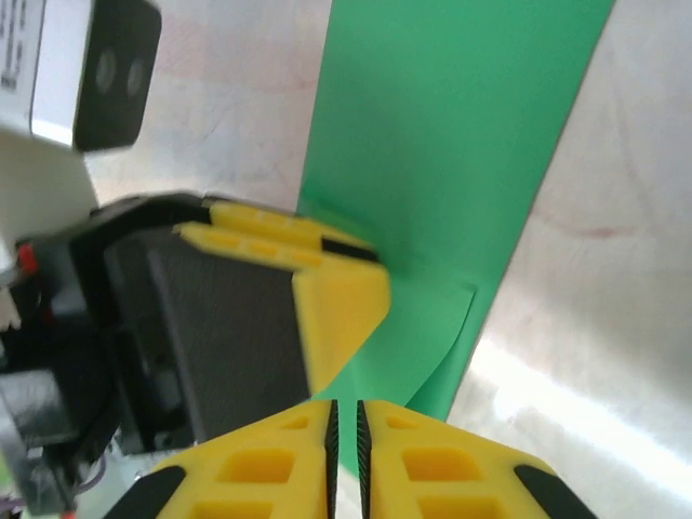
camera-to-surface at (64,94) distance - 9.8 cm
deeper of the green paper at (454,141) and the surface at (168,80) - the surface at (168,80)
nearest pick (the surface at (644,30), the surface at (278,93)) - the surface at (644,30)
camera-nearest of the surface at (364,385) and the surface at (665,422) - the surface at (665,422)
